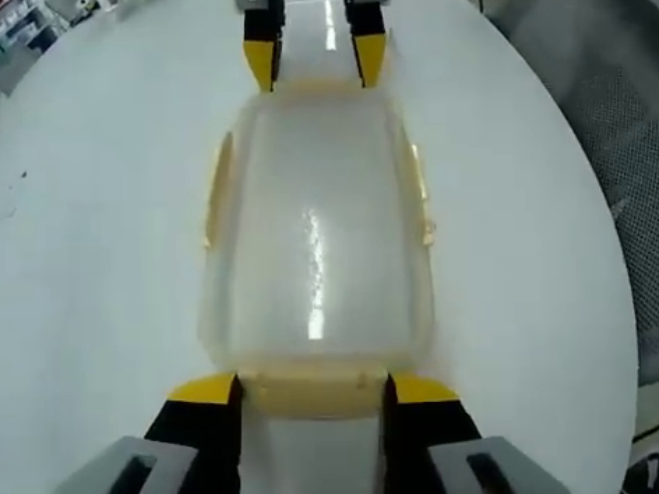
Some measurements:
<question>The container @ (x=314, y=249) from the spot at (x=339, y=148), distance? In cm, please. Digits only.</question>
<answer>6.7</answer>
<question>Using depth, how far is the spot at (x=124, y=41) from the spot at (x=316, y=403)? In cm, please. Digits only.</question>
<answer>58.7</answer>
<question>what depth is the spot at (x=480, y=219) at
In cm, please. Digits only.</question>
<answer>15.3</answer>
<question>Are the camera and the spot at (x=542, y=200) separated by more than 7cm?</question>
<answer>yes</answer>
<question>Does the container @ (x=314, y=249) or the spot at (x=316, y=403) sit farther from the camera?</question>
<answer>container @ (x=314, y=249)</answer>
